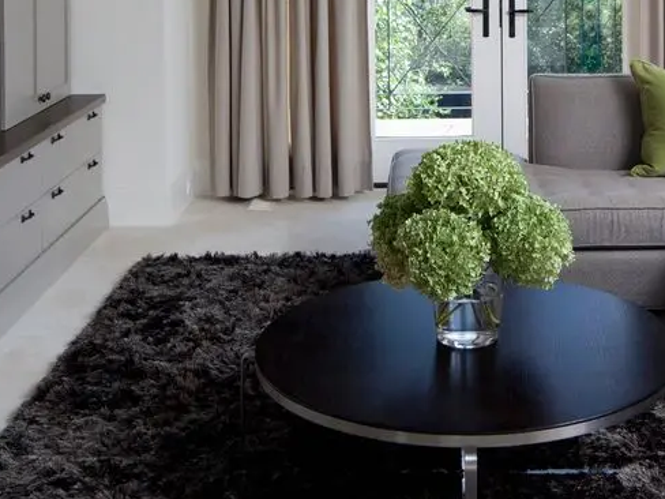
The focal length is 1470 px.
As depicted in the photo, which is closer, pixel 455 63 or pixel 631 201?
pixel 631 201

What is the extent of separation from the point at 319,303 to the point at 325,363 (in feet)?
1.65

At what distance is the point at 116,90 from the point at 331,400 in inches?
142

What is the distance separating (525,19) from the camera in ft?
22.5

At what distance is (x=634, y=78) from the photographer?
511cm

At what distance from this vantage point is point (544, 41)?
689cm

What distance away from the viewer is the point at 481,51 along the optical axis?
6.90 metres

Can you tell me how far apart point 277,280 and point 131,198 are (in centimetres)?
133

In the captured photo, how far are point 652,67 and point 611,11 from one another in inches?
74.5

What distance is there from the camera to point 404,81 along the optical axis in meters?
6.98

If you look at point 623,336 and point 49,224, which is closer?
point 623,336

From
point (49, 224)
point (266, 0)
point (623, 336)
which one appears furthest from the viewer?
point (266, 0)

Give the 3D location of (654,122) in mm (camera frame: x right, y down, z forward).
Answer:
(1105, -436, 4946)

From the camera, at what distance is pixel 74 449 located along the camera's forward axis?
3.52 m

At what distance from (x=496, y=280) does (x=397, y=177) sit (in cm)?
181

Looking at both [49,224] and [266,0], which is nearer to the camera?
[49,224]

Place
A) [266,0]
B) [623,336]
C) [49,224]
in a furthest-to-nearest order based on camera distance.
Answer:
[266,0] → [49,224] → [623,336]

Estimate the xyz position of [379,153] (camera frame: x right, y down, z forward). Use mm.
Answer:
(229, -466, 7096)

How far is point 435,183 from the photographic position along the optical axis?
303cm

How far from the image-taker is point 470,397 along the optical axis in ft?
9.23

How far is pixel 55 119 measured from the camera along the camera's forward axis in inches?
213

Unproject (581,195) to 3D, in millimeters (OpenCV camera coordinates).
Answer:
(777, -168, 4532)

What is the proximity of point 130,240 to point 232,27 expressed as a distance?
126 centimetres
